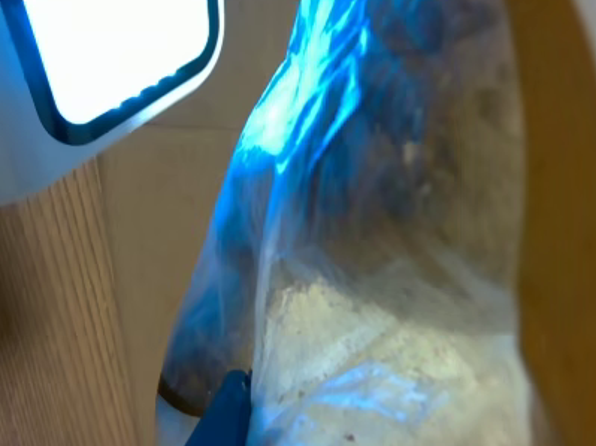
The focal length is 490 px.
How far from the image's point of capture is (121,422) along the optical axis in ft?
1.105

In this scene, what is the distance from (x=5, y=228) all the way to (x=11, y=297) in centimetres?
3.2

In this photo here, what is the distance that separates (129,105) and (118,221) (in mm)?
167

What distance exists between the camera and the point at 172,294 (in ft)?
1.083

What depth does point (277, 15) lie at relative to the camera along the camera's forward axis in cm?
23.9

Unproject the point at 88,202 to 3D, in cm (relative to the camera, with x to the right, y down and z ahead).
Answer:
(-11.9, -1.2, 26.7)

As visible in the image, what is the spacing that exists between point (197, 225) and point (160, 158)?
0.157 feet

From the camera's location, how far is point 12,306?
20.9 cm

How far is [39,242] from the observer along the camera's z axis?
225 millimetres

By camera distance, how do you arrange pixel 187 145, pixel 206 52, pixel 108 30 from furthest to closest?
pixel 187 145 → pixel 206 52 → pixel 108 30

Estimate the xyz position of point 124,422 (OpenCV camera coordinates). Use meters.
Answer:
(-0.126, 0.146, 0.343)

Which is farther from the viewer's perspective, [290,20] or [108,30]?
[290,20]

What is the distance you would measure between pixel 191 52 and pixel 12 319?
0.476ft

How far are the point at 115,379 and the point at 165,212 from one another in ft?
0.403

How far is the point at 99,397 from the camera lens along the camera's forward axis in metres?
0.300

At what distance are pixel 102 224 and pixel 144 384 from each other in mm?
152

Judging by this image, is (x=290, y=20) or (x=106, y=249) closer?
(x=290, y=20)

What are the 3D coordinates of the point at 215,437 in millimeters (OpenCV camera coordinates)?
(-11, 29, 65)

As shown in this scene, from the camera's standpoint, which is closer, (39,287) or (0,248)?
(0,248)

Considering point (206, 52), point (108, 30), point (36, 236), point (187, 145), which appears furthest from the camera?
point (187, 145)

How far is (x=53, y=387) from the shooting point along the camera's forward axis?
24.7 cm

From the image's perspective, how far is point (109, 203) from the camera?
0.954 ft

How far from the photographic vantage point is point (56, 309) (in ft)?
0.797
